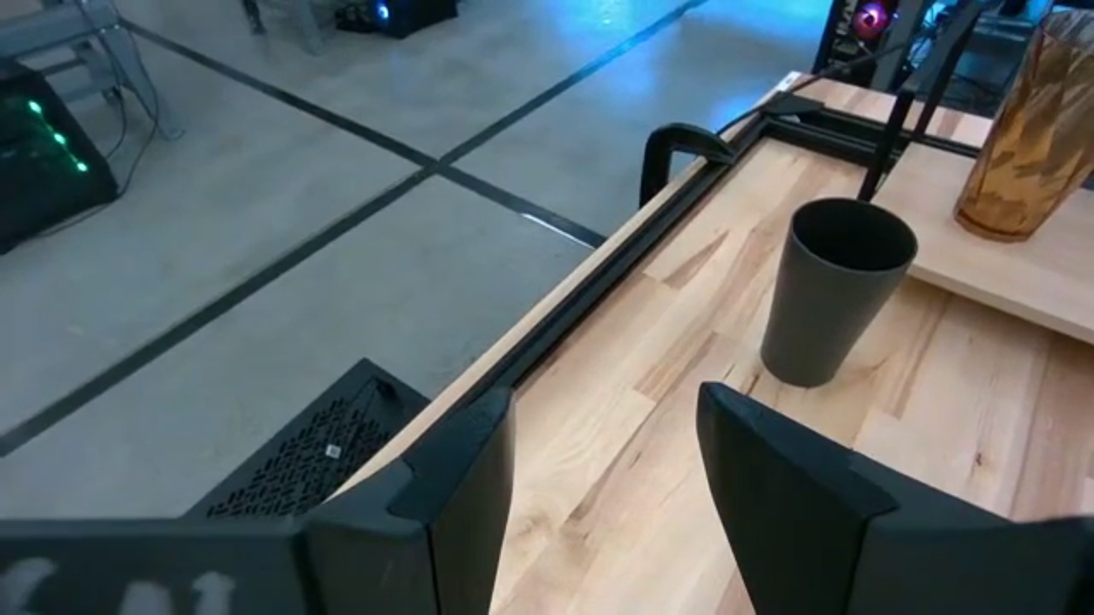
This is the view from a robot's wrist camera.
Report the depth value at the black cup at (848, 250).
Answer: 40.2 cm
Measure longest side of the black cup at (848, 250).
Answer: 14.3 cm
